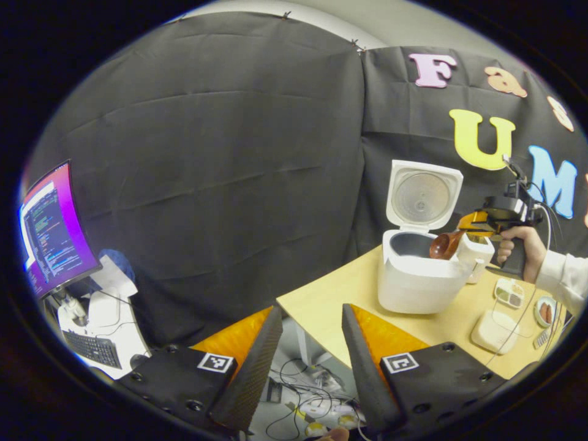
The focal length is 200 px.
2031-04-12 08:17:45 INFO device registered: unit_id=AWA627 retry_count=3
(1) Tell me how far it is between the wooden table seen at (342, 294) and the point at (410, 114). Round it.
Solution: The straight-line distance between the wooden table seen at (342, 294) and the point at (410, 114) is 110 cm.
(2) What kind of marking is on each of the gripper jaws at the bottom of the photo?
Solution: Each jaw has a square black-and-white marker tag on it.
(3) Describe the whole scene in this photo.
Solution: A fisheye view shows two black and orange gripper jaws in front of a light wooden table, where a white rice cooker stands with its lid open. On the right, a person's hand holds a device above the table, while a monitor and keyboard sit on the left. Black cloth covers the walls, with colourful letters on it at the right.
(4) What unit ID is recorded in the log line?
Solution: The unit ID recorded is AWA627.
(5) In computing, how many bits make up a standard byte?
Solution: Eight bits
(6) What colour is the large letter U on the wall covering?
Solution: Yellow
